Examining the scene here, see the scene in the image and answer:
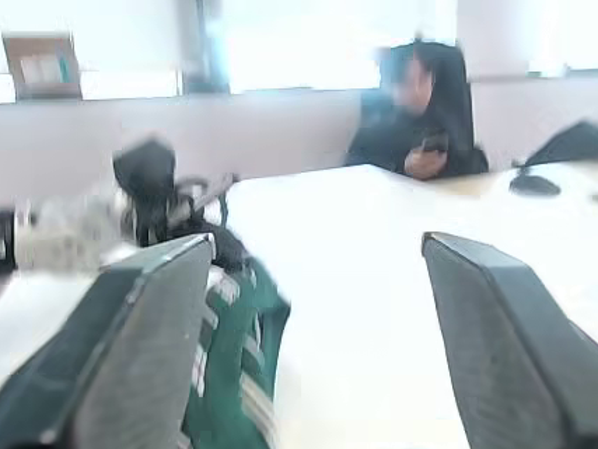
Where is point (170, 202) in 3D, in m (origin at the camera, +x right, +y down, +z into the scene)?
(-0.111, -0.019, 0.369)

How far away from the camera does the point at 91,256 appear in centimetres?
40.3

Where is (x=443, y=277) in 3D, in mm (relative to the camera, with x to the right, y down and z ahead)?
(30, 11, 88)

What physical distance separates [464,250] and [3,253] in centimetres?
41.5

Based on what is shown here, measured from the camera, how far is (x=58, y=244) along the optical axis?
39.0cm

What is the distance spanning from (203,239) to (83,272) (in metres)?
0.36

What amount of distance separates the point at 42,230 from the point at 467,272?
1.332 ft

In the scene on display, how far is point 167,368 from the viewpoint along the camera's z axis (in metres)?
0.07

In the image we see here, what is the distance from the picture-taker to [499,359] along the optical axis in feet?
0.21

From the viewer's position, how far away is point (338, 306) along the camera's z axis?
42.2 cm

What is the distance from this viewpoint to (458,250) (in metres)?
0.08

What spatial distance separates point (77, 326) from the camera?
0.202ft

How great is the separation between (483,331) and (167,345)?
0.176ft

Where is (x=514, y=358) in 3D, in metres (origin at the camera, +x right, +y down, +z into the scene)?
(0.030, 0.019, 0.059)

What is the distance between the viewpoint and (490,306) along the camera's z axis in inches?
2.57

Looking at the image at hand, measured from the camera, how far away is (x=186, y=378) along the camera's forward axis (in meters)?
0.08
